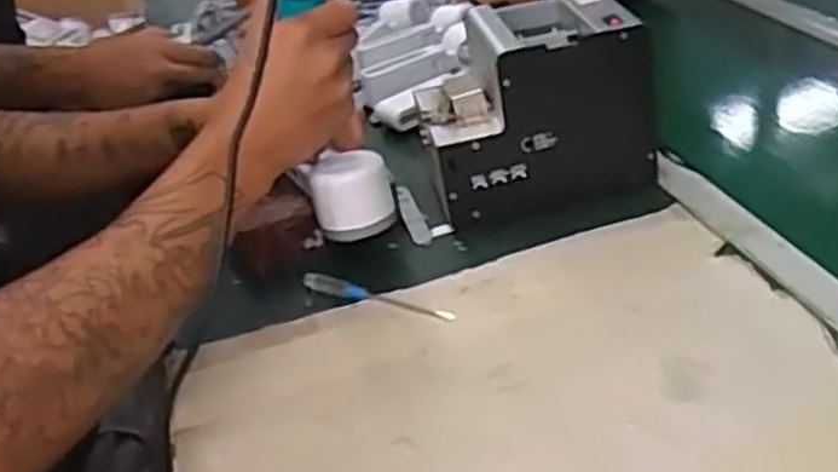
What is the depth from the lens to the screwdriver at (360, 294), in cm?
65.5
